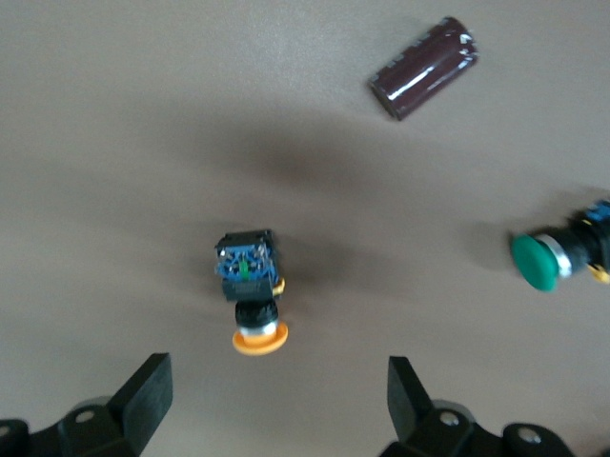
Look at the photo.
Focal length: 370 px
depth reading for the green-capped switch at pixel (549, 256) ... 22cm
depth reading for the button at pixel (252, 295) ... 24cm
distance camera to the dark red cylinder at pixel (424, 68) ... 19cm
depth of pixel (100, 361) ... 29cm
camera-to-pixel (240, 168) distance ... 24cm
